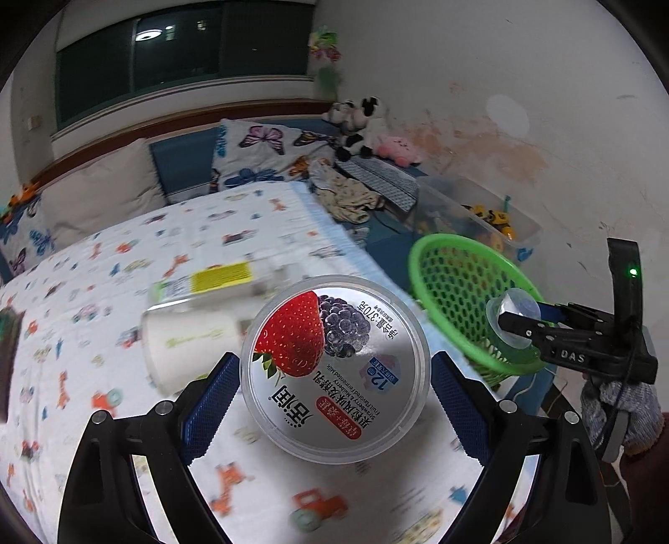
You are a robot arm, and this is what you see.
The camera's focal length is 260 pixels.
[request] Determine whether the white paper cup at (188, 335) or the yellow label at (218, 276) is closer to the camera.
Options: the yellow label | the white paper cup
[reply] the white paper cup
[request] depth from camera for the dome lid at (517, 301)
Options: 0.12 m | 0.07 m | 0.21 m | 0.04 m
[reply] 0.21 m
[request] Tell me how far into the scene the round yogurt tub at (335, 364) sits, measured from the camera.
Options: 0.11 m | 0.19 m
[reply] 0.11 m
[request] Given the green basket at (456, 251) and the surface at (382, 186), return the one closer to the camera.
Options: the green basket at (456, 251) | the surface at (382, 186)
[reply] the green basket at (456, 251)
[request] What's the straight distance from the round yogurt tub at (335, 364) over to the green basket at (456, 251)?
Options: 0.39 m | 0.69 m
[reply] 0.39 m
